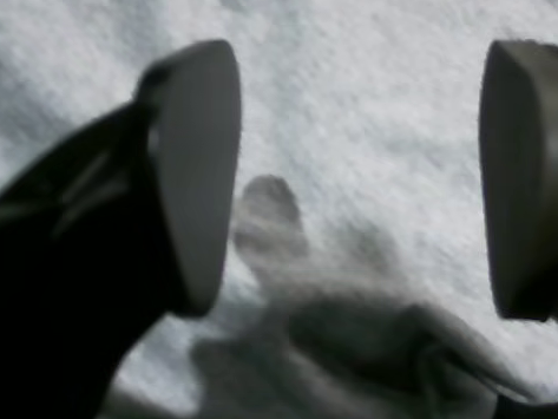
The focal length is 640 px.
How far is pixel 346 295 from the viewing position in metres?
0.222

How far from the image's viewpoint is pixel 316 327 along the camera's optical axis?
0.224m

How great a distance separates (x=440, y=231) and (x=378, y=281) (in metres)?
0.033

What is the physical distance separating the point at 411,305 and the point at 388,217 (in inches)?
1.39

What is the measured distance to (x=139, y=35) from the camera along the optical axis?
0.823 feet

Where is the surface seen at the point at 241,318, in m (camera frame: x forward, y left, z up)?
(0.223, 0.011, -0.035)

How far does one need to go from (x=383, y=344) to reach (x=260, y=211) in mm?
64

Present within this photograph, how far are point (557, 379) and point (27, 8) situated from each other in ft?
0.778

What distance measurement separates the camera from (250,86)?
0.822 feet

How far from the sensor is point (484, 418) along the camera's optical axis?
0.738ft

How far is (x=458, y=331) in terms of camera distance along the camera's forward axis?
21.7 centimetres

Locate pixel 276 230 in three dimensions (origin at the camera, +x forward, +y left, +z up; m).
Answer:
(0.236, 0.000, -0.007)

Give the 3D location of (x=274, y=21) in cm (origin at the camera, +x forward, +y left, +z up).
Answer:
(25.9, 0.2, 7.7)

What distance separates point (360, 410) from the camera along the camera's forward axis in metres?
0.221

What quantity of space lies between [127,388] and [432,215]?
11.9 cm

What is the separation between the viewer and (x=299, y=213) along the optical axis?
238 millimetres

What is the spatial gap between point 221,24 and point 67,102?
0.211ft

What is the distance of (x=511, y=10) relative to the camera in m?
0.269
